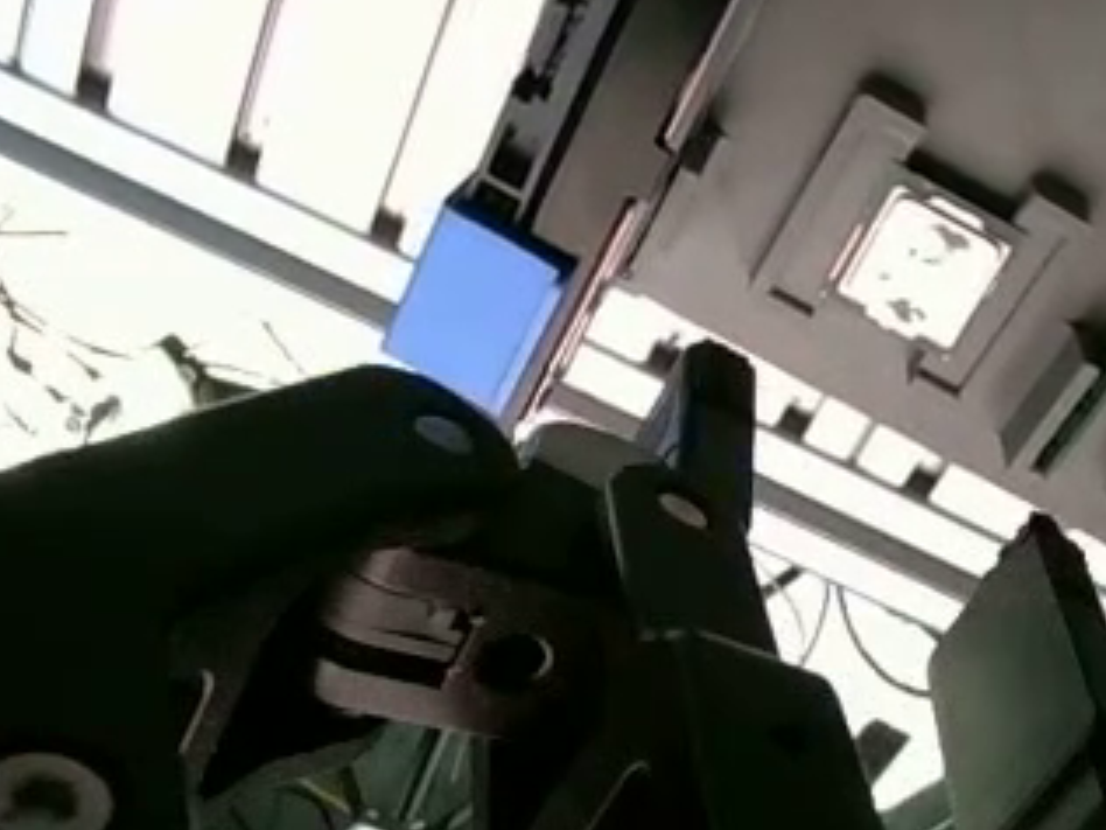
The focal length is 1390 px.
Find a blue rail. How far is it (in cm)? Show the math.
Pixel: (481, 309)
Endpoints: (416, 277), (538, 338)
Size in the image = √((538 − 416)² + (338 − 277)²) = 136 px
True size ≈ 2.0 cm
Depth = focal length × true size / size in the image = 1390 × 2.0 / 136 = 20.4 cm
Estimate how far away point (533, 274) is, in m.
0.199
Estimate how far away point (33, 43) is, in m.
0.343
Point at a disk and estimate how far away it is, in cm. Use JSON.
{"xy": [638, 22], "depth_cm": 18.3}
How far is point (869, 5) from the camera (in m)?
0.315
